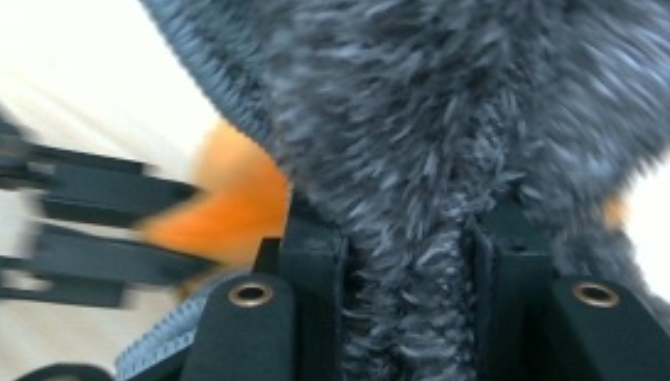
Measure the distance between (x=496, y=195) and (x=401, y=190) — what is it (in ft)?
0.06

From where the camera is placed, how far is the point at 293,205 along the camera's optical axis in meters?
0.09

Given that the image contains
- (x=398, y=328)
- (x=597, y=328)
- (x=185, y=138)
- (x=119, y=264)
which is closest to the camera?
(x=597, y=328)

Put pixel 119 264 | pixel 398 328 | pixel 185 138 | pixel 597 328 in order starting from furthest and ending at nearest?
pixel 185 138 → pixel 119 264 → pixel 398 328 → pixel 597 328

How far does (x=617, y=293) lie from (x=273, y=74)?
5.6 cm

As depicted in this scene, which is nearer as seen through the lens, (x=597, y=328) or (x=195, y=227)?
(x=597, y=328)

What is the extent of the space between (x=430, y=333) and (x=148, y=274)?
2.52 inches

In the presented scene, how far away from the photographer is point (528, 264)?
75 mm

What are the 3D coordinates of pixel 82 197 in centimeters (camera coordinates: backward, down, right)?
(-11.8, 0.2, -5.5)

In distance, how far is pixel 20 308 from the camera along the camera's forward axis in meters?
0.23

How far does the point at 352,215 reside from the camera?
3.26 inches

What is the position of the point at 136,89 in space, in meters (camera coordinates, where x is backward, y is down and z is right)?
(-0.262, -0.049, -0.097)

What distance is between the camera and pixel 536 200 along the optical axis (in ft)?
0.30

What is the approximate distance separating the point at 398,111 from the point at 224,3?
0.099 feet

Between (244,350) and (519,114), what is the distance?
0.06 metres

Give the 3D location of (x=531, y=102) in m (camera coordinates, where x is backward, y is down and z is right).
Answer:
(-0.086, -0.014, 0.032)

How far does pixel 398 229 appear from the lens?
0.08 meters

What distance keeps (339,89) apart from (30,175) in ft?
0.26

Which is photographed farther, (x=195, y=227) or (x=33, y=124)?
(x=33, y=124)

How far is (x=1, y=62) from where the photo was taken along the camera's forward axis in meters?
0.27

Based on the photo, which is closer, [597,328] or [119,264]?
[597,328]

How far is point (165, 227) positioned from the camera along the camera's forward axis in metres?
0.12

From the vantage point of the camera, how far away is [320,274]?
0.253ft
